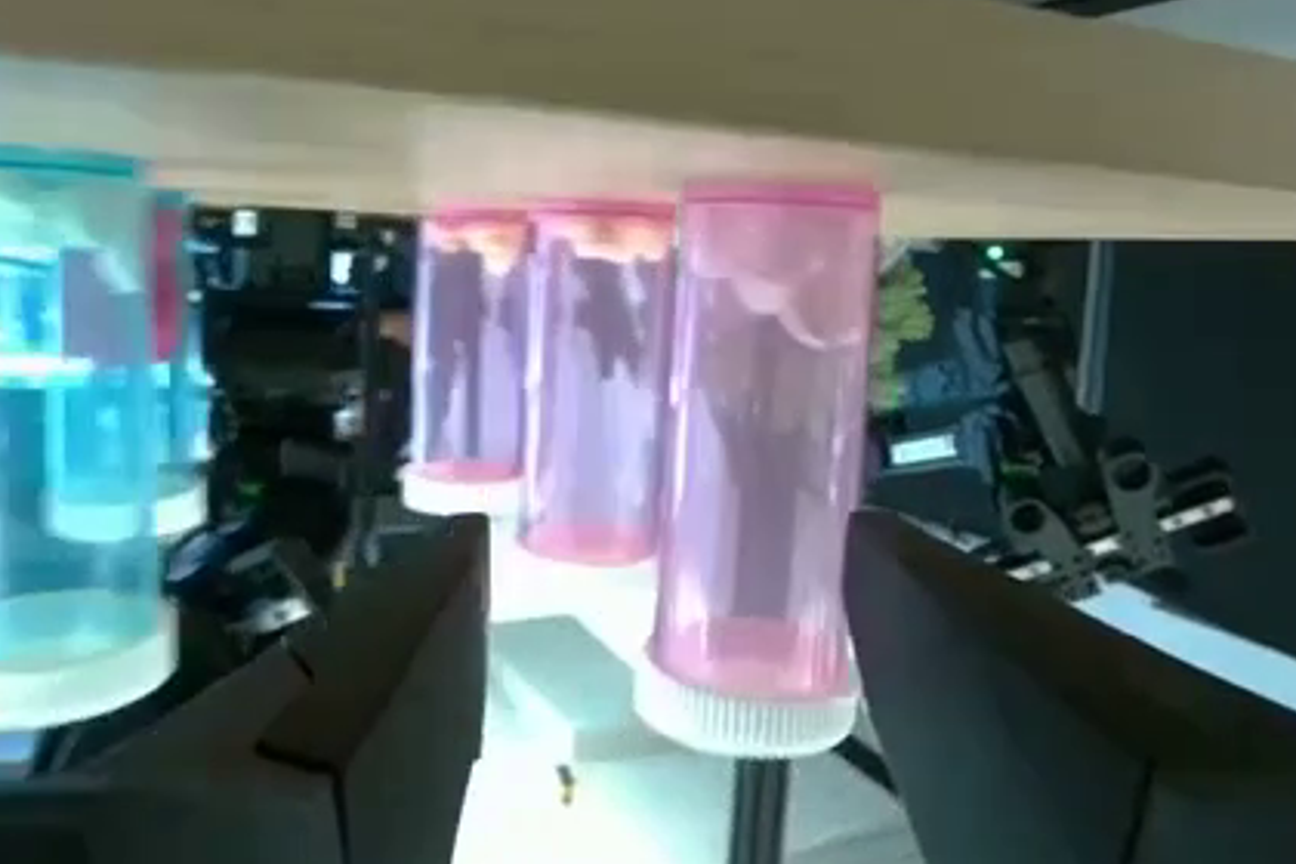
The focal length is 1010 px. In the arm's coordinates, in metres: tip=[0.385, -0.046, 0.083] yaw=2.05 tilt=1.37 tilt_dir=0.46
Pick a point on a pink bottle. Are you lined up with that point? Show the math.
Pink bottle: pixel (763, 433)
Where the gripper would land if lowered vertically: (694, 568)
Error right in the picture ≈ 0.007 m
Error up in the picture ≈ -0.004 m
Picture right, in the arm's axes = (cos(yaw), sin(yaw)) = (cos(2.05), sin(2.05)) = (-0.461, 0.887)
Picture up, in the arm's axes = (-sin(yaw), cos(yaw)) = (-0.887, -0.461)
Move = error right × picture right + error up × picture up = 0.007 × (-0.461, 0.887) + (-0.004) × (-0.887, -0.461) = (0.000, 0.008) m
New position = tip + move = (0.385, -0.046) + (0.000, 0.008) = (0.385, -0.038) m
Distance to move = √(0.000² + 0.008²) = 0.008 m
Lined up (within 0.02 m)? 0.008 < 0.02, so yes
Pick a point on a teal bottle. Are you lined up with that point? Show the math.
Teal bottle: pixel (47, 418)
Where the gripper would land if lowered vertically: (694, 568)
Error right in the picture ≈ -0.070 m
Error up in the picture ≈ -0.001 m
Picture right, in the arm's axes = (cos(yaw), sin(yaw)) = (cos(2.05), sin(2.05)) = (-0.461, 0.887)
Picture up, in the arm's axes = (-sin(yaw), cos(yaw)) = (-0.887, -0.461)
Move = error right × picture right + error up × picture up = -0.070 × (-0.461, 0.887) + (-0.001) × (-0.887, -0.461) = (0.033, -0.062) m
New position = tip + move = (0.385, -0.046) + (0.033, -0.062) = (0.418, -0.108) m
Distance to move = √(0.033² + (-0.062)²) = 0.070 m
Lined up (within 0.02 m)? 0.070 ≥ 0.02, so no
